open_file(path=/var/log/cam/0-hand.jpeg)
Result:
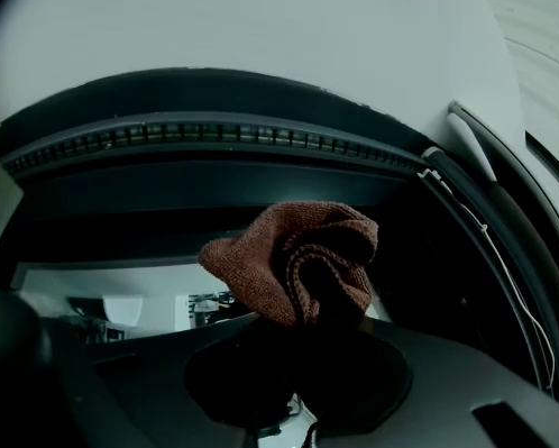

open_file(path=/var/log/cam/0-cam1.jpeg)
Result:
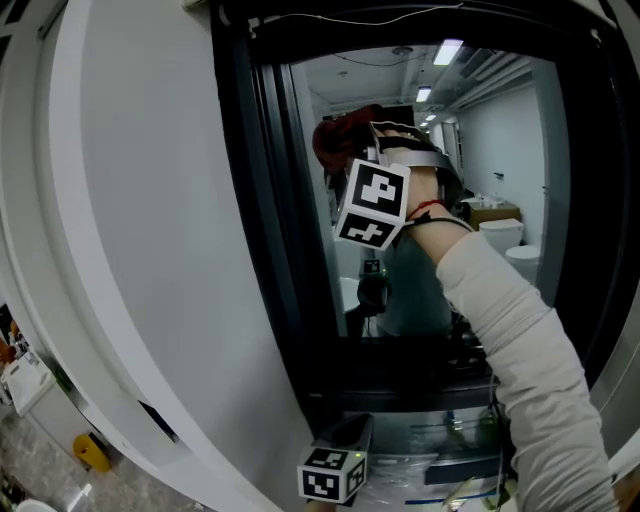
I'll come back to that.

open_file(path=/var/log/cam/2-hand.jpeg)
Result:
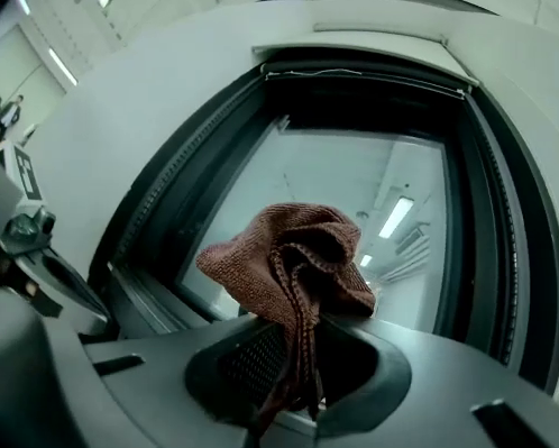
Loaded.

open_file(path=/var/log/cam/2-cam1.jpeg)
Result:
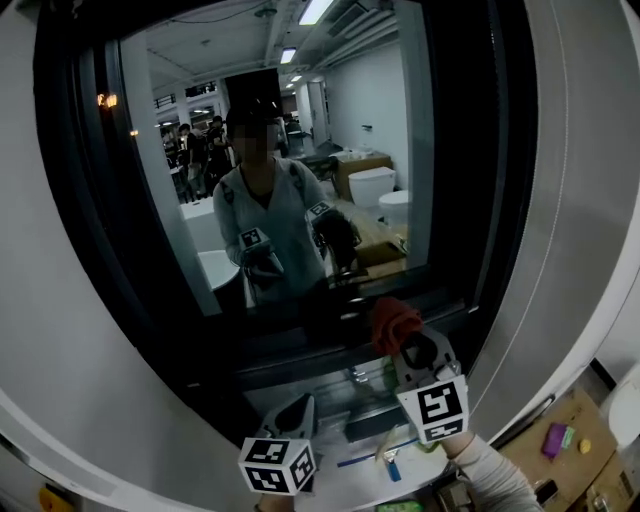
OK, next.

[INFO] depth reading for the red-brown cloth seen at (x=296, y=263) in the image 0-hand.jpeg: 8.5 centimetres
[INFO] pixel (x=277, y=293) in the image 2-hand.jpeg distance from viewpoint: 8.1 centimetres
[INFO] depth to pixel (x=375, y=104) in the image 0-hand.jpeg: 15.5 centimetres
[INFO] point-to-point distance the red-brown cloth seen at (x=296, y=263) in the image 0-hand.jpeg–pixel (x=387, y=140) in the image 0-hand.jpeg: 21.4 centimetres
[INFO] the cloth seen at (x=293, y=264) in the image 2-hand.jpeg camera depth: 8.7 centimetres
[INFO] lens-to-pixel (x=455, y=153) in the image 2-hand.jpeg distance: 29.7 centimetres
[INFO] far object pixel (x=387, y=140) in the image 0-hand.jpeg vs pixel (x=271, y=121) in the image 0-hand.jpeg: pixel (x=387, y=140) in the image 0-hand.jpeg
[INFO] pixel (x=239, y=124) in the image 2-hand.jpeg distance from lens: 50.5 centimetres
